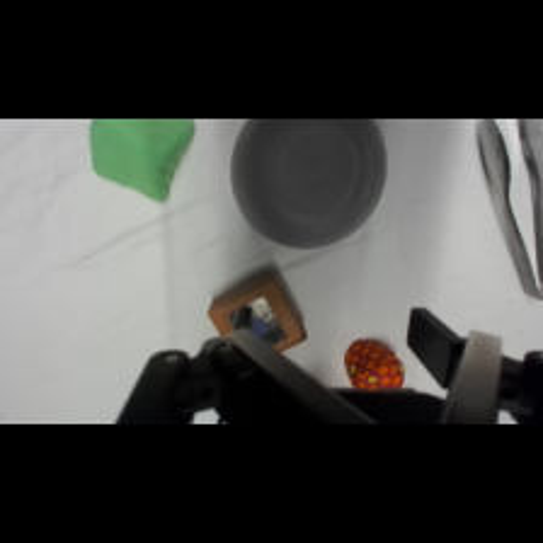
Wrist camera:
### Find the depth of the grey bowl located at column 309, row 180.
28 centimeters

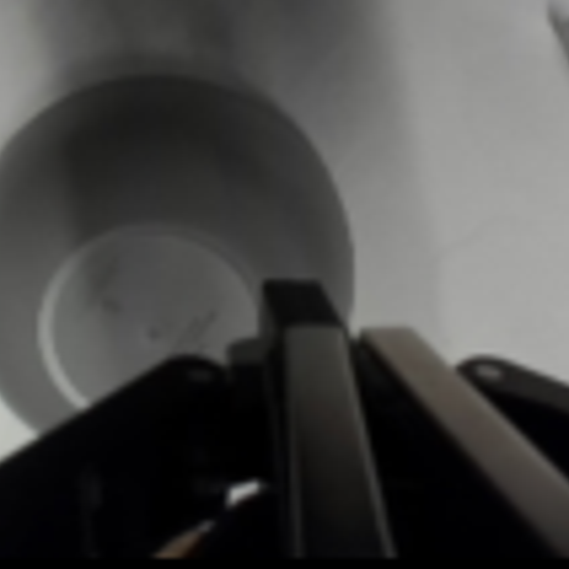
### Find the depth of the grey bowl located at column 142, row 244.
22 centimeters

